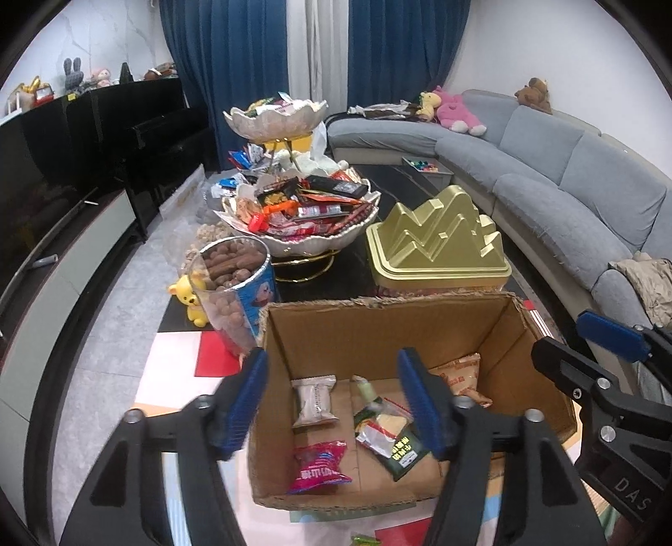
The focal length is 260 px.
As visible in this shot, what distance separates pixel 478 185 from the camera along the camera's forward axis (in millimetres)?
1198

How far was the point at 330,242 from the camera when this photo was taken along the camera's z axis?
365mm

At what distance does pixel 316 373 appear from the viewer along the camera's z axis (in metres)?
0.280

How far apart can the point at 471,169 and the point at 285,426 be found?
1494 millimetres

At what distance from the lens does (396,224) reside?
30.6cm

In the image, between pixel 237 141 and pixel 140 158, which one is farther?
pixel 237 141

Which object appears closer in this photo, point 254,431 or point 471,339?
point 254,431

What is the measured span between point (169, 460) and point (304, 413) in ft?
0.644

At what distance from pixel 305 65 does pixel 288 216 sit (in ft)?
7.480

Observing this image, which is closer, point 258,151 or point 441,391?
point 441,391

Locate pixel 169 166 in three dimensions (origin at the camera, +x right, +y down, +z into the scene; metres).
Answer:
(-1.187, -0.862, 1.449)

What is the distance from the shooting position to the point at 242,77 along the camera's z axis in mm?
1661

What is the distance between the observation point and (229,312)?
0.865 ft

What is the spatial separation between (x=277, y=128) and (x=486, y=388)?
0.487 metres

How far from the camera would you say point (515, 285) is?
435mm

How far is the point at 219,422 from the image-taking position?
0.066 m

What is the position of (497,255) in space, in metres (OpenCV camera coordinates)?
(0.226, -0.041, 0.302)

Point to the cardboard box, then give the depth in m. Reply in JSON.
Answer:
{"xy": [378, 319], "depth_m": 0.224}
